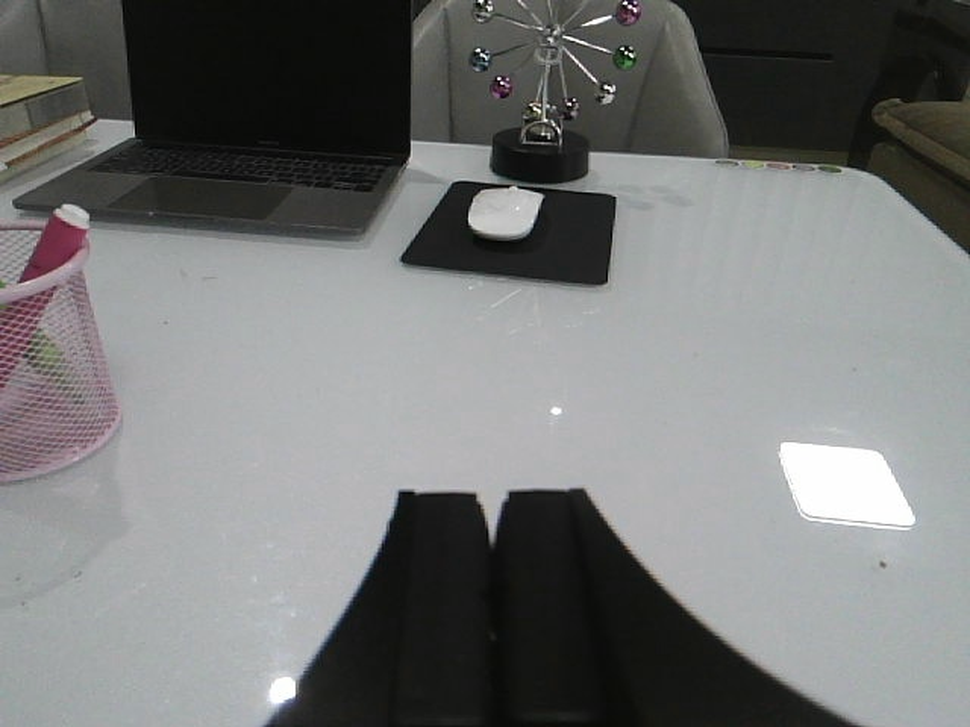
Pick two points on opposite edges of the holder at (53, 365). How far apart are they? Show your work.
Physical size ≈ 12.7 cm
Edges: (60, 206), (60, 468)
Size in pixels = 468 - 206 = 262 px
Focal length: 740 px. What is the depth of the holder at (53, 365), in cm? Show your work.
Distance from the camera = focal length · physical size / size in pixels = 740 · 12.7 / 262 = 35.9 cm
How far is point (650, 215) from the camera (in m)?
0.704
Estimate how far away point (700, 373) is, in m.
0.467
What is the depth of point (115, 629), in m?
0.291
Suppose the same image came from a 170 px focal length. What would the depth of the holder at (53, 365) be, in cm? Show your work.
Distance from the camera = focal length · physical size / size in pixels = 170 · 12.7 / 262 = 8.2 cm
